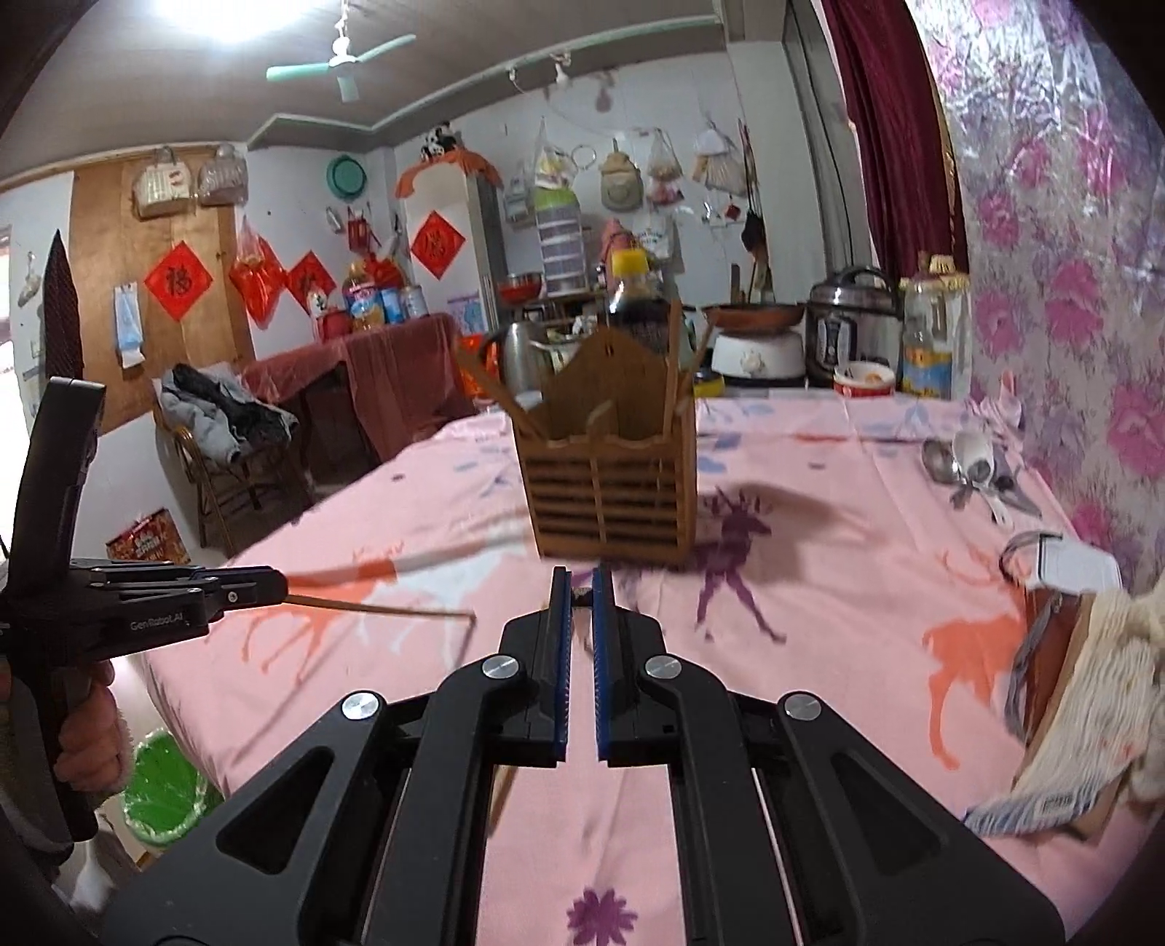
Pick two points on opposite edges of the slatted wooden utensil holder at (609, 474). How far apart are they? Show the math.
Physical size ≈ 18.8 cm
Edges: (573, 357), (620, 560)
Size in pixels = √((620 − 573)² + (560 − 357)²) = 208 px
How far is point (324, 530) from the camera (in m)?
0.523
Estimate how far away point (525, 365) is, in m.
1.173
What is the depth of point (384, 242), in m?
2.776
